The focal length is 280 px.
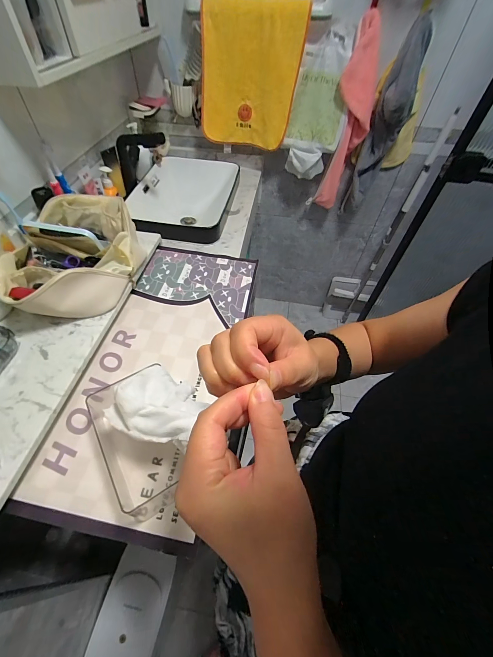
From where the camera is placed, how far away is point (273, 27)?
0.731 m

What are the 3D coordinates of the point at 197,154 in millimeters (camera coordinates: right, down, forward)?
(-183, -628, 1034)

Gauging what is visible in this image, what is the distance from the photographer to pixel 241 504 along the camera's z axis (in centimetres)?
13.1

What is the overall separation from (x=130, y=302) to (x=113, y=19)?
600mm

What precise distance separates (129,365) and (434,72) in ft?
3.474

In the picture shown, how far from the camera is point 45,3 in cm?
49.1

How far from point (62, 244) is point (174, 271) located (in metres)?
0.229

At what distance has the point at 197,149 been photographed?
1.031 meters

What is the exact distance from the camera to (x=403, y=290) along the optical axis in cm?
123.0

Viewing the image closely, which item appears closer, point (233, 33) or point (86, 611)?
point (86, 611)

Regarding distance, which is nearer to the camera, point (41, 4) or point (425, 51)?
point (41, 4)

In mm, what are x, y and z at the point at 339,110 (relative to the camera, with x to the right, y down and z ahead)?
(268, -630, 853)

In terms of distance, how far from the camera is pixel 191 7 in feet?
2.372

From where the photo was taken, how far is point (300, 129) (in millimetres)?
903

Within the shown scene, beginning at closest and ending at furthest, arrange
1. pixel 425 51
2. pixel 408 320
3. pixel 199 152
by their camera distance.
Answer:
pixel 408 320, pixel 425 51, pixel 199 152

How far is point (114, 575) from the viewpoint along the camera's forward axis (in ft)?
2.167

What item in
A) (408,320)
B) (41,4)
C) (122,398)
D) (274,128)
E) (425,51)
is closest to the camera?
(408,320)

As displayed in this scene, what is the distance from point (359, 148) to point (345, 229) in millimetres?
312

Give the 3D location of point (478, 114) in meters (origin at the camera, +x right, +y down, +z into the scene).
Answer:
(0.523, -0.483, 0.679)

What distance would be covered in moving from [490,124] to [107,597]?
57.46 inches

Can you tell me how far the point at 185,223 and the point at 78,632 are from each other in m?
1.125

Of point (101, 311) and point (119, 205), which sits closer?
point (101, 311)

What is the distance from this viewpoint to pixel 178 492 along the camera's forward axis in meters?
0.134
